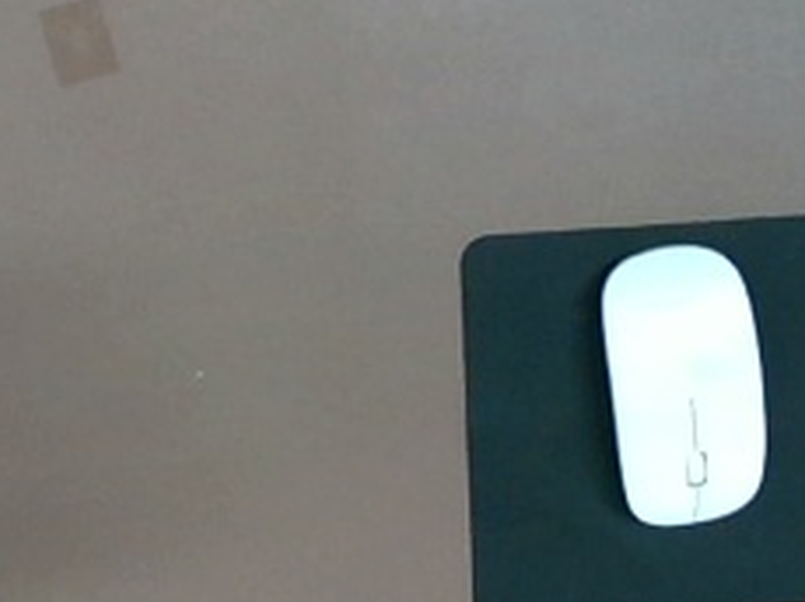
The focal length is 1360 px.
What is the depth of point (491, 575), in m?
0.56
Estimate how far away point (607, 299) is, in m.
0.52
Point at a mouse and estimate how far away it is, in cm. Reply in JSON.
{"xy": [687, 383], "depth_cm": 52.3}
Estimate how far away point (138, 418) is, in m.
0.54
